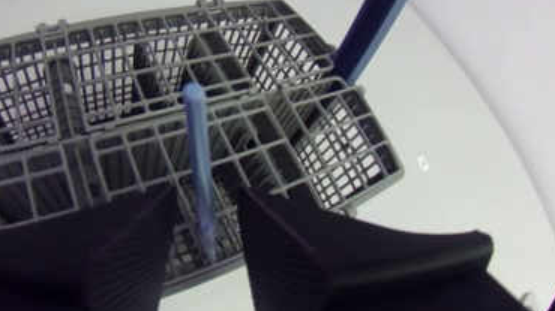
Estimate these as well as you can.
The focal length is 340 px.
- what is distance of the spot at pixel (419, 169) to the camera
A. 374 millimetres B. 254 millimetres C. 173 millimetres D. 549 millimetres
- A.
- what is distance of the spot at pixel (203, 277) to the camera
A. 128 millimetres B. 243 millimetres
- A.
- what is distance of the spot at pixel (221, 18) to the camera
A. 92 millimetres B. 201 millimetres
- B.
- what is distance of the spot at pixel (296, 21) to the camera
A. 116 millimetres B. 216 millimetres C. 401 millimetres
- B.
